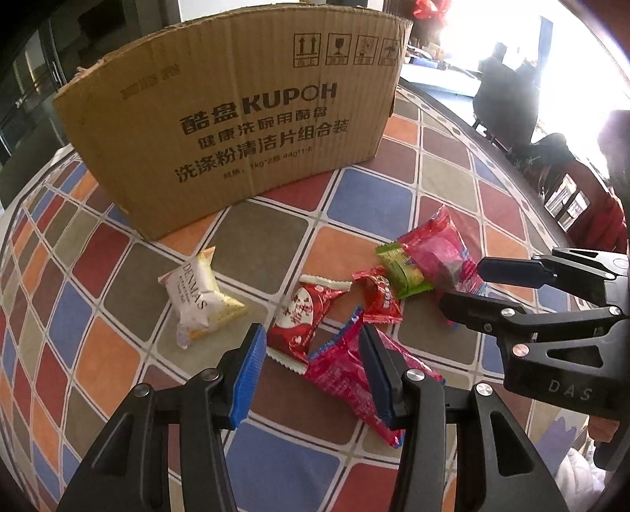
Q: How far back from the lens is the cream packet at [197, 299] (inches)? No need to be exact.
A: I'd estimate 5 inches.
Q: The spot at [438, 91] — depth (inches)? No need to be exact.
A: The depth is 75 inches.
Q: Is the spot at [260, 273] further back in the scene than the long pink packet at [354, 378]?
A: yes
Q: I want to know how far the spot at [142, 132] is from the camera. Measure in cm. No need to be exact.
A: Looks like 9 centimeters.
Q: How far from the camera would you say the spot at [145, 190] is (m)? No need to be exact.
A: I'd say 0.13 meters.
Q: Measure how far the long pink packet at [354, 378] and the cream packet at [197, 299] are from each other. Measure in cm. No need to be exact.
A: Roughly 10 centimeters.
